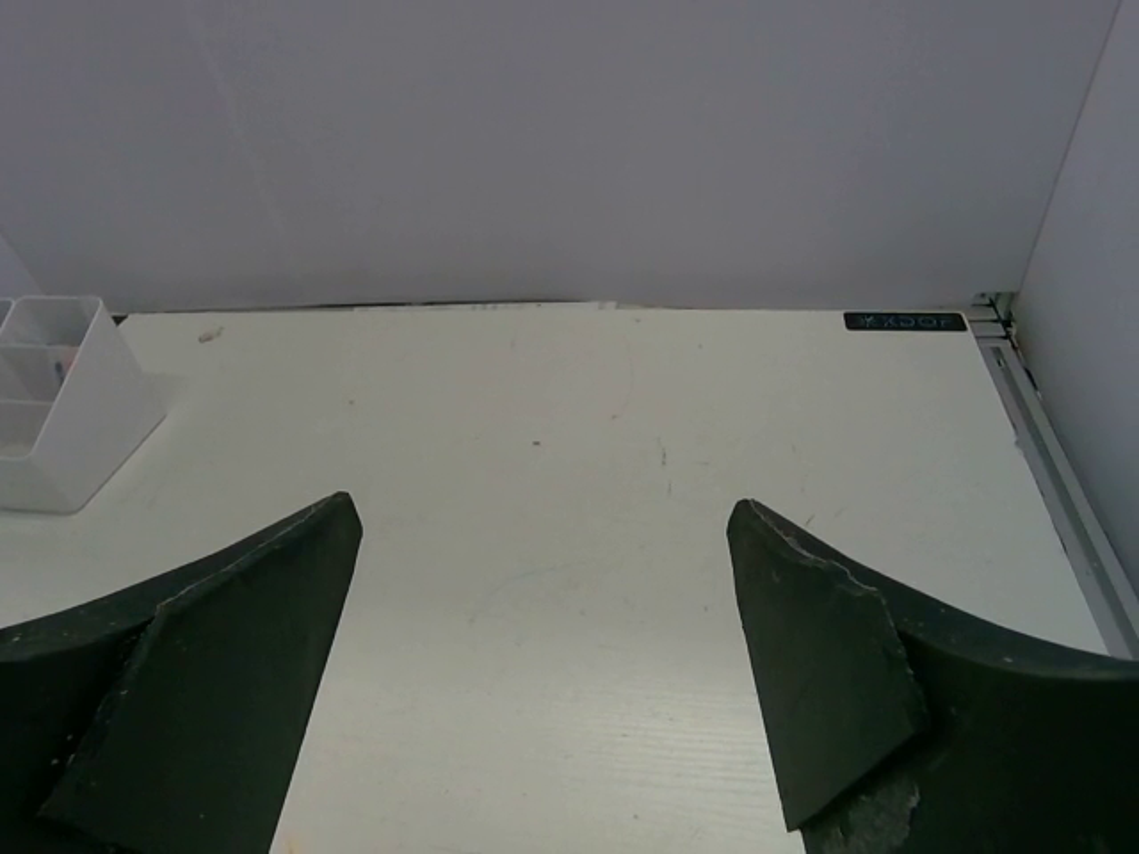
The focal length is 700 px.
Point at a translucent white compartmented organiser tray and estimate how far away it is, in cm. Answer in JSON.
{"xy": [80, 404], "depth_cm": 60.7}
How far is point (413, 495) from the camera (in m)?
0.580
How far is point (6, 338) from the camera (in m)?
0.630
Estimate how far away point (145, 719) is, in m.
0.077
